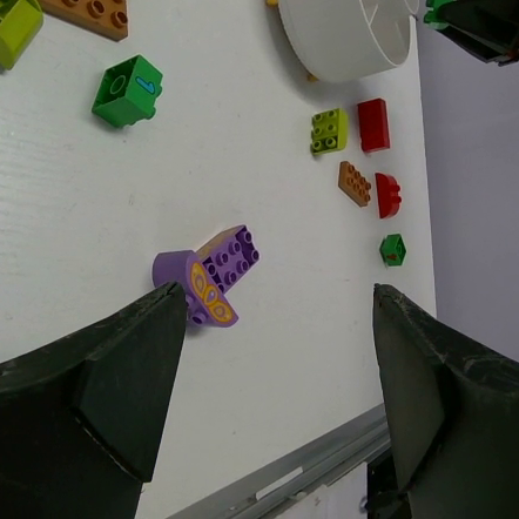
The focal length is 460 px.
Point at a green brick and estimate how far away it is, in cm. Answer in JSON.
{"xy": [129, 91], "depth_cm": 25.8}
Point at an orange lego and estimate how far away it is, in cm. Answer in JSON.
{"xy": [354, 183], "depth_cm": 55.1}
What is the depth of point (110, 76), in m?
0.281
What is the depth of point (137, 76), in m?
0.264
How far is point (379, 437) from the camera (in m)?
0.571
